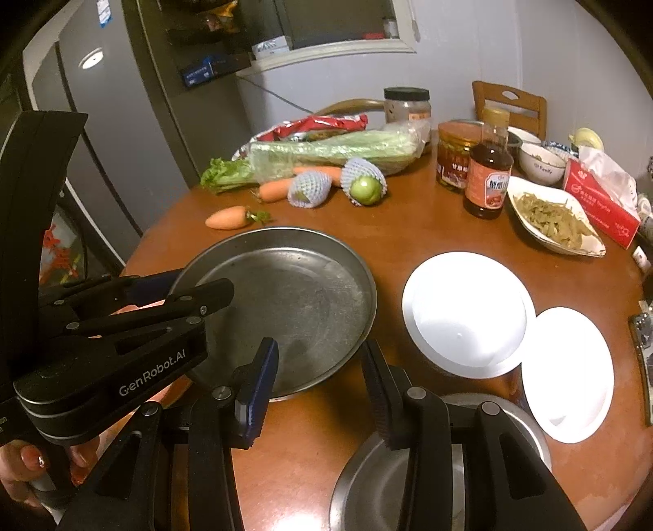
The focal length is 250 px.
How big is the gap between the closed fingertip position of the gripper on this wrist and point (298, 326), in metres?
0.036

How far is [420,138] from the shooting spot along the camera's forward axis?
337 millimetres

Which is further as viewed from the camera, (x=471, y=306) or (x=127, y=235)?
(x=127, y=235)

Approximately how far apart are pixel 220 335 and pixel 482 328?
19.3 cm

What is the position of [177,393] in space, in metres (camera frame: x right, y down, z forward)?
(-0.123, 0.097, 0.173)

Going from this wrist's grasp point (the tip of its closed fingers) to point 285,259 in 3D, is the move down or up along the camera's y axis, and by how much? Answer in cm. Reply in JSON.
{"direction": "up", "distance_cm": 5.2}

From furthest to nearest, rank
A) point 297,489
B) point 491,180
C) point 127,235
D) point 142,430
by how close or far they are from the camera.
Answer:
point 127,235, point 491,180, point 297,489, point 142,430

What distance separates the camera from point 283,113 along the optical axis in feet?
3.736

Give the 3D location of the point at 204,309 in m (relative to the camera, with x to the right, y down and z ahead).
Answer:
(-0.064, 0.016, 0.127)

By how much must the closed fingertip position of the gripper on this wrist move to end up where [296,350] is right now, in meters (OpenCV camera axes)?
(-0.017, 0.007, 0.020)

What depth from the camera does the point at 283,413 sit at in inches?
7.24

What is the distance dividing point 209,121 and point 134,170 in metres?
0.381

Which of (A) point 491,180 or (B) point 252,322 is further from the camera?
(A) point 491,180

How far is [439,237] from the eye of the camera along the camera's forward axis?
11.12 inches

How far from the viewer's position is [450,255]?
0.191 m

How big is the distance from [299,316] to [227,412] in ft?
0.328

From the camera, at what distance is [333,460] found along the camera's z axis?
153 mm

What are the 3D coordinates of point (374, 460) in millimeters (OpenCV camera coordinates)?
(31, 106, 118)

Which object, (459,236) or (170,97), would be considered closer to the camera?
(459,236)

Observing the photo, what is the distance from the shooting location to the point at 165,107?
1.945 feet

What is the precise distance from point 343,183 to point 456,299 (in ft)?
0.730

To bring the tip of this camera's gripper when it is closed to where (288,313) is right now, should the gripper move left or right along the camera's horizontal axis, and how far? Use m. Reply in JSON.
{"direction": "left", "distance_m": 0.024}

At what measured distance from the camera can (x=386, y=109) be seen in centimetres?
40.5

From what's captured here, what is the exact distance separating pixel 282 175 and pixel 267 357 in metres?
0.367

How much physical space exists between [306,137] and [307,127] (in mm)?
19

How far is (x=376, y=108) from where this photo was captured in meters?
1.030

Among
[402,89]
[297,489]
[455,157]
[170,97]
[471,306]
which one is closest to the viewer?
[297,489]
